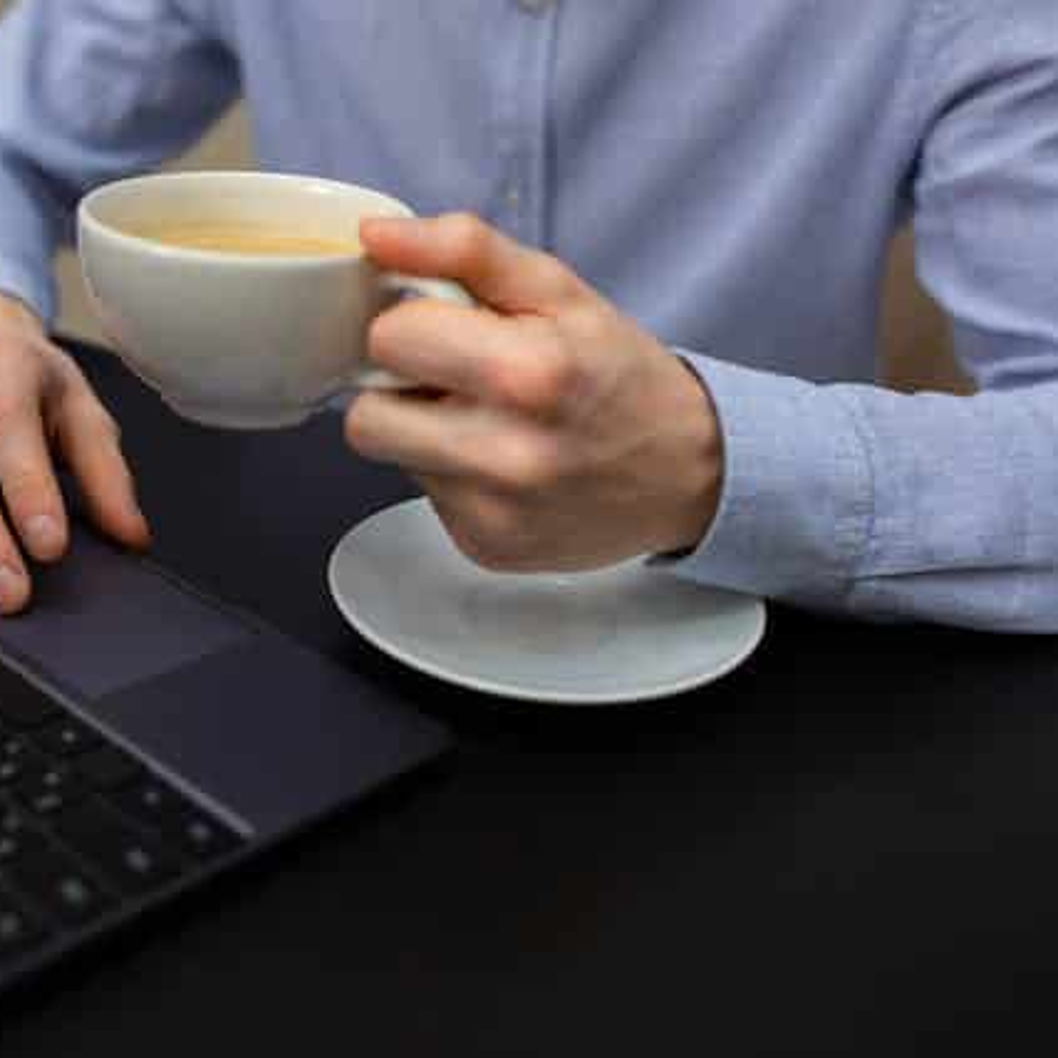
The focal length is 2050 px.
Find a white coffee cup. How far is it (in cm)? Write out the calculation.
Pixel: (244, 298)
Edge pixels: (80, 258), (467, 303)
Span in pixels = √((467 − 80)² + (303 − 258)²) = 390 px
Physical span ≈ 12.4 cm
Distance = focal length × physical span / span in pixels = 2050 × 12.4 / 390 = 65.2 cm
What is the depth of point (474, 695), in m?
0.679
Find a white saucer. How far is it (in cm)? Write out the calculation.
Pixel: (536, 620)
Edge pixels: (328, 581), (749, 655)
Span in pixels = √((749 − 328)² + (655 − 581)²) = 427 px
Physical span ≈ 14.7 cm
Distance = focal length × physical span / span in pixels = 2050 × 14.7 / 427 = 70.6 cm
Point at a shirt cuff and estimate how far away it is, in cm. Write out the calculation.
Pixel: (781, 489)
Edge pixels: (771, 375), (794, 600)
Span in pixels = √((794 − 771)² + (600 − 375)²) = 226 px
Physical span ≈ 7.9 cm
Distance = focal length × physical span / span in pixels = 2050 × 7.9 / 226 = 71.7 cm
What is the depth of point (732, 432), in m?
0.697
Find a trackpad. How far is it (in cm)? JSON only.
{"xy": [100, 620], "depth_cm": 68.0}
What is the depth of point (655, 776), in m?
0.646
